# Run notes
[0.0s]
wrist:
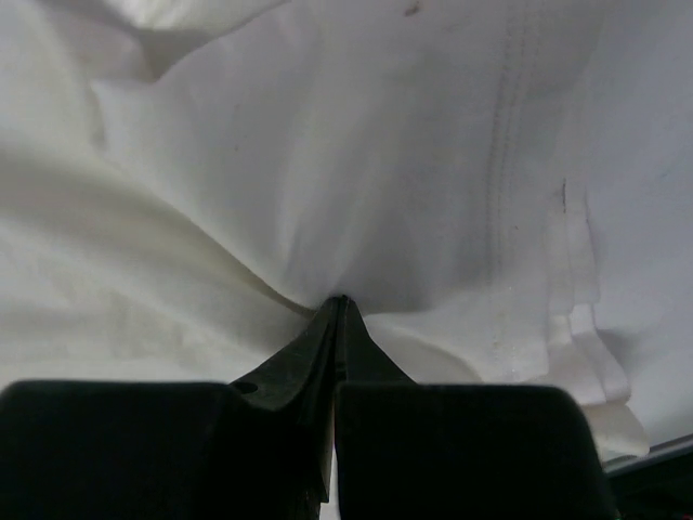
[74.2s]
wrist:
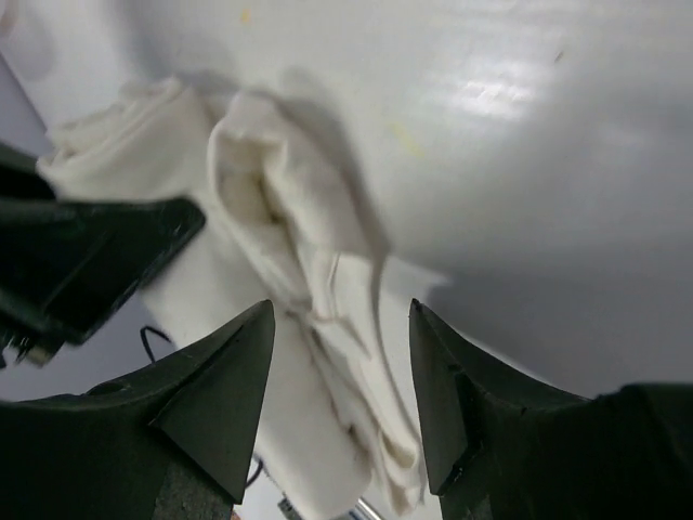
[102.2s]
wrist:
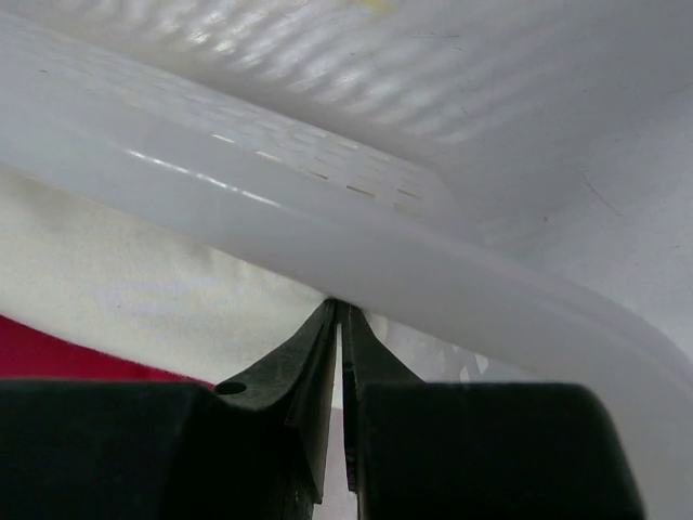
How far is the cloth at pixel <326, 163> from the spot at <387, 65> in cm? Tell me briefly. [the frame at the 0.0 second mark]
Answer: 3.0 centimetres or so.
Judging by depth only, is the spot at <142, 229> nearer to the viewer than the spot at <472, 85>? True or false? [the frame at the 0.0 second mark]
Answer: false
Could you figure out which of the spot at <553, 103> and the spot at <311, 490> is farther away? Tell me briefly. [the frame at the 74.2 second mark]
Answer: The spot at <311, 490>, I'd say.
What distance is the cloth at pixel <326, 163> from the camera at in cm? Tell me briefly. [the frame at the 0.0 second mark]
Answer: About 11.8 centimetres from the camera.
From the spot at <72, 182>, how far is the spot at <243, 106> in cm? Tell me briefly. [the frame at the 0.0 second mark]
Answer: Estimated: 5.8 centimetres.
